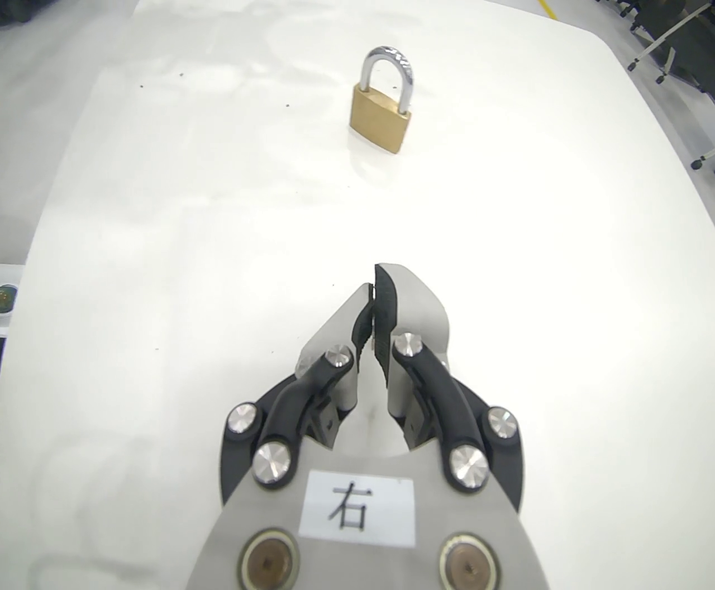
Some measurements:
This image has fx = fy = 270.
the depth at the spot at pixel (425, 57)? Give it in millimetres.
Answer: Its depth is about 257 mm.
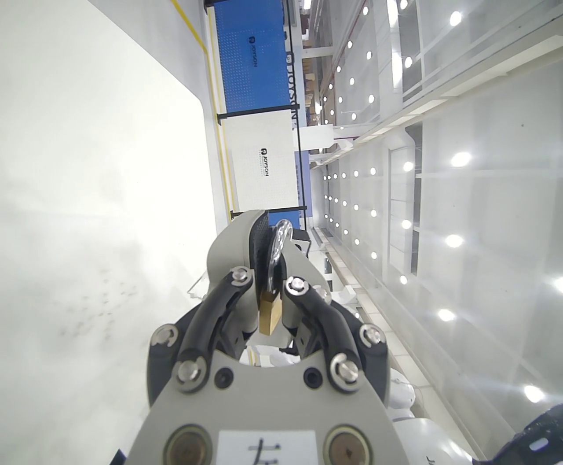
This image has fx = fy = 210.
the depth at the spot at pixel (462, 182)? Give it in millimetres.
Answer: Its depth is about 4231 mm.
